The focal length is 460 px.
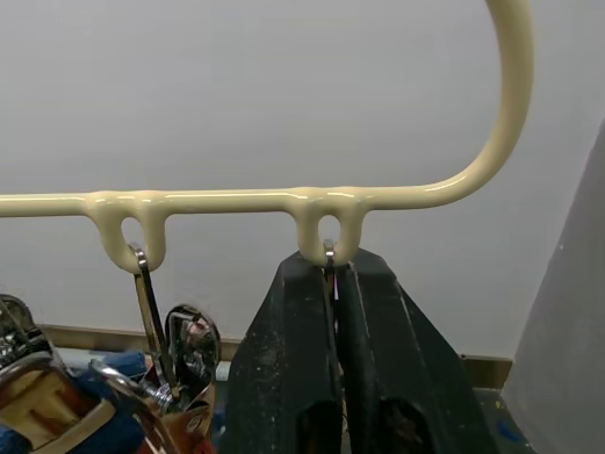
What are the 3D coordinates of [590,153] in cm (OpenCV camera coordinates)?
(46.1, -11.8, 73.0)

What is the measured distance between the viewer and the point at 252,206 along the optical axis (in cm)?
9.0

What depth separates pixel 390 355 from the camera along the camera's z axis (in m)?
0.066

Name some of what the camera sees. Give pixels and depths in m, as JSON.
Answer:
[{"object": "metal clip", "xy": [329, 254], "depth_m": 0.087}]

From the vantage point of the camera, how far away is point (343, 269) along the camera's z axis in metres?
0.087

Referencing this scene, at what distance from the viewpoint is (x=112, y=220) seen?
0.293ft

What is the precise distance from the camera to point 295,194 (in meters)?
0.087

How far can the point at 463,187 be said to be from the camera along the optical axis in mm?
86

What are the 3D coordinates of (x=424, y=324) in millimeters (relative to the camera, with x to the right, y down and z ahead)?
(19, 15, 72)

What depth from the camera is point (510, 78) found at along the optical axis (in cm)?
7.1

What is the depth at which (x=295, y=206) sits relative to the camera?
87 millimetres
